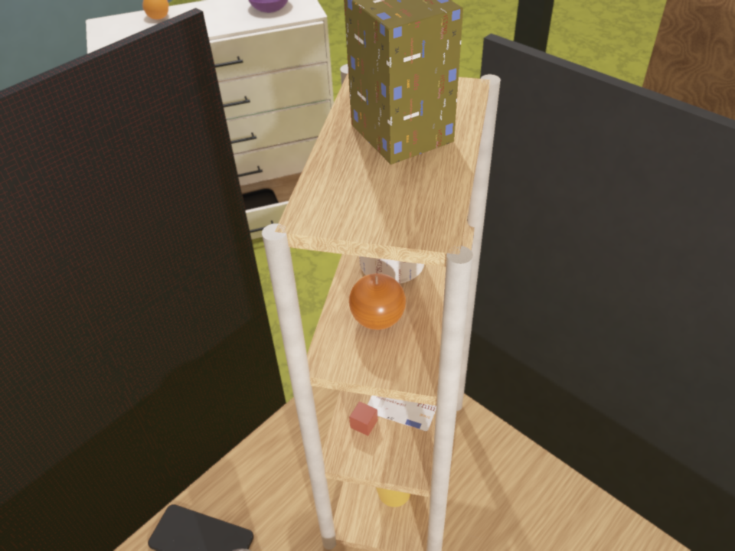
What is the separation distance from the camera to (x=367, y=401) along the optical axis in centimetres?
89.9

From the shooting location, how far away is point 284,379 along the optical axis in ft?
6.759

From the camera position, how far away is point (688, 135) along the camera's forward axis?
93.5 cm

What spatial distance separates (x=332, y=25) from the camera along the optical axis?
369.3 centimetres

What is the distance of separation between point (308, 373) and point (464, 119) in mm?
294

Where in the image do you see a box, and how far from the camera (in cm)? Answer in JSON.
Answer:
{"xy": [403, 73], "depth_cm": 55.1}

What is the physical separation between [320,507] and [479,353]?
0.790 meters

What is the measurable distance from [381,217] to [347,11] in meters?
0.176

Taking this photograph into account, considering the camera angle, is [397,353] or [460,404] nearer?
[397,353]

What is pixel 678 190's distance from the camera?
0.992 m

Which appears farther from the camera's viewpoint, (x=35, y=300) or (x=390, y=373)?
(x=35, y=300)

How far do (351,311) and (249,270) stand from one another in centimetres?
80.7

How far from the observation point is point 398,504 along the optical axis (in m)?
0.994

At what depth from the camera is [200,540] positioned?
0.982 metres

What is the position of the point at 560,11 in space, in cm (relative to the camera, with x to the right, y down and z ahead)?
(105.4, -144.8, 372.2)

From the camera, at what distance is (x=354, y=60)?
592mm

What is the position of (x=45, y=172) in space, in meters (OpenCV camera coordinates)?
(-0.481, -0.154, 1.015)

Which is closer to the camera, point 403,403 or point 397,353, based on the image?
point 397,353
